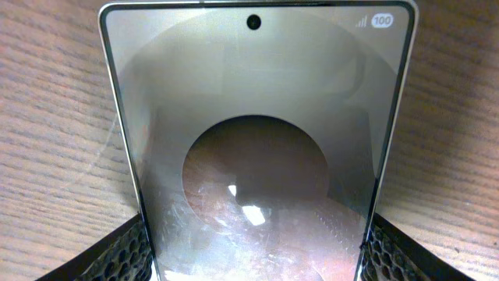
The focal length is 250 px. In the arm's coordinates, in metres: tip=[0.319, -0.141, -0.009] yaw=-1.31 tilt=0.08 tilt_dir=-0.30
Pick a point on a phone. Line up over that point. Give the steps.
Phone: pixel (257, 83)
Spot straight below the gripper: (248, 230)
Gap right in the picture: about 0.001 m
Gap up in the picture: about 0.056 m
Picture right, in the arm's axes = (cos(yaw), sin(yaw)) = (cos(-1.31), sin(-1.31)) = (0.258, -0.966)
Picture up, in the arm's axes = (-sin(yaw), cos(yaw)) = (0.966, 0.258)
Move = gap right * picture right + gap up * picture up = 0.001 * (0.258, -0.966) + 0.056 * (0.966, 0.258) = (0.054, 0.013) m
New position = tip + move = (0.319, -0.141) + (0.054, 0.013) = (0.373, -0.128) m
Length of the move = sqrt(0.054^2 + 0.013^2) = 0.056 m
Lined up before moving (within 0.02 m)? 0.056 >= 0.02, so no
